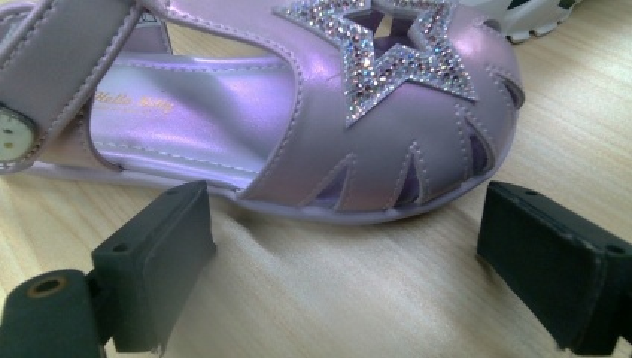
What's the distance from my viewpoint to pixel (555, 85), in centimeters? 13.2cm
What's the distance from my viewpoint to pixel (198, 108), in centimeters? 11.2cm
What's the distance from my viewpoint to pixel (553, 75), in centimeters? 13.4cm
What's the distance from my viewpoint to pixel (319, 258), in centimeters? 9.9cm
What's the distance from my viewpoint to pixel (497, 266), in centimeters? 8.4cm
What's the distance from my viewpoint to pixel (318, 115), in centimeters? 7.5cm
